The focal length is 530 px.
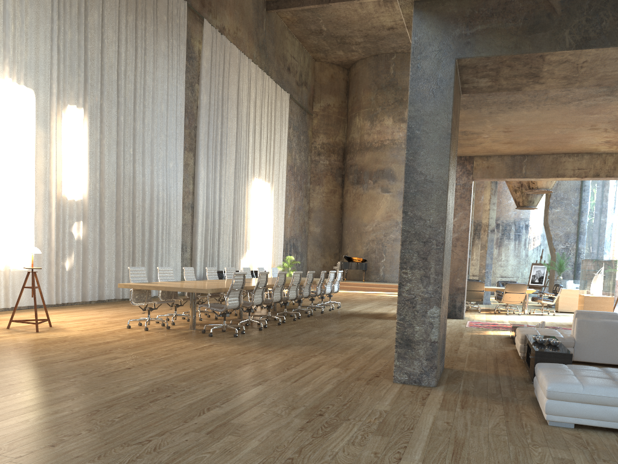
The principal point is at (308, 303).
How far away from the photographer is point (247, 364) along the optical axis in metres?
6.25

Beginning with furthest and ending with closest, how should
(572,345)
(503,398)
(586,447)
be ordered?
1. (572,345)
2. (503,398)
3. (586,447)

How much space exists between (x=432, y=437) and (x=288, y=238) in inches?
864

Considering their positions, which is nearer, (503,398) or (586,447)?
(586,447)

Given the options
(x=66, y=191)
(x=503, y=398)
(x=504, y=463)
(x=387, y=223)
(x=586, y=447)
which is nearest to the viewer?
(x=504, y=463)

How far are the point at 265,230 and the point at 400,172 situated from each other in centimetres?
834

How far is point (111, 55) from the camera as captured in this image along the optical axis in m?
12.8

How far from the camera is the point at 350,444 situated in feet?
11.8

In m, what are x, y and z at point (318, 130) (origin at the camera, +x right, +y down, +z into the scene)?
(0.52, -9.05, 27.76)

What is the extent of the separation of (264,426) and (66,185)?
980 cm

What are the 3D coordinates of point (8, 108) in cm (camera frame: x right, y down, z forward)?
(-571, -371, 1008)

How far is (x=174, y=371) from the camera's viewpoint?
5658mm

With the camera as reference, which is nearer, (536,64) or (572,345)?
(536,64)

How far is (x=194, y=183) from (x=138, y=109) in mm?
3437

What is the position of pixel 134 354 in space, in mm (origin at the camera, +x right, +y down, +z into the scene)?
(-2154, 625, 6561)

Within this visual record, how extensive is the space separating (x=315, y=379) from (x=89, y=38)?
10.6 meters

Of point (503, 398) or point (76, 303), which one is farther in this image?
point (76, 303)

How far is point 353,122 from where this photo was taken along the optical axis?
90.4 ft

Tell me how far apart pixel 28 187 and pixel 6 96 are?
1.71 m

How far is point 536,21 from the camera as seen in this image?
4.94 metres

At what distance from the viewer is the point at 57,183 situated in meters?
11.4

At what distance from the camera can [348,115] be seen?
28227 millimetres

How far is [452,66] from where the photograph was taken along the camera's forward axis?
205 inches
